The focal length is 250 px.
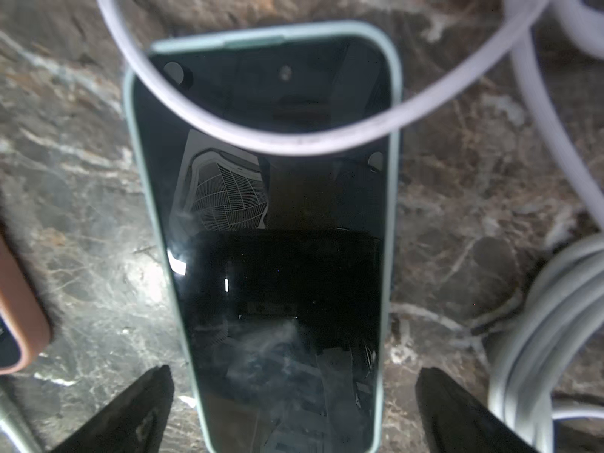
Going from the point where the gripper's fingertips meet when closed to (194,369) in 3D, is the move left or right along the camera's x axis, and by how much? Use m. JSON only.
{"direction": "left", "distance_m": 0.040}

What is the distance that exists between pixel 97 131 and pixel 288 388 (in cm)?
11.0

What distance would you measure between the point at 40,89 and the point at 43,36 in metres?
0.01

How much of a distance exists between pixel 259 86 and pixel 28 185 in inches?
3.31

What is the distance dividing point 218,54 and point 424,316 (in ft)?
0.36

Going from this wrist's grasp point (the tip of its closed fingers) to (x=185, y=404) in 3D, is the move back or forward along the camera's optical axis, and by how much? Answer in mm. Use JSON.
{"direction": "forward", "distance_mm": 17}

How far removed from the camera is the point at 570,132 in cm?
8.4

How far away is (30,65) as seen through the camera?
73 mm

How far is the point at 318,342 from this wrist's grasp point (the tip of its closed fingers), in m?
0.01

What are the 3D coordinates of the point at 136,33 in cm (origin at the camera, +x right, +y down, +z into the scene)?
(-4.8, -5.2, 7.2)

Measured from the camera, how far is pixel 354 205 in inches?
3.31

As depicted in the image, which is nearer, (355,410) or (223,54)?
(223,54)

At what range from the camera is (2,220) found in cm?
8.5

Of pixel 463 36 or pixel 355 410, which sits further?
pixel 355 410

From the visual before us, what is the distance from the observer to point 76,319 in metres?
0.10

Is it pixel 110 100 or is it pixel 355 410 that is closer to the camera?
pixel 110 100

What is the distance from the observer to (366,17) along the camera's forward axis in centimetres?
7.4

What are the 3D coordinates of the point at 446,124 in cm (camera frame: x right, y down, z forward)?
(4.5, -3.0, 8.2)

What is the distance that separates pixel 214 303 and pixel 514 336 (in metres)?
0.11

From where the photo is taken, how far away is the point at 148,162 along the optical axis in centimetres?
7.9

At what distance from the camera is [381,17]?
0.07m

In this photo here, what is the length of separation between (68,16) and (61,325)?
0.10 m

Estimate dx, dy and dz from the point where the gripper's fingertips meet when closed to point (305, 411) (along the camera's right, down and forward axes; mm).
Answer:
(5, 19, 11)

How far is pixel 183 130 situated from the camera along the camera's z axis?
7.8 centimetres

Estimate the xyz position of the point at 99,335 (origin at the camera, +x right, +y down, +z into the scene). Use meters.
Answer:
(-0.083, 0.041, 0.099)
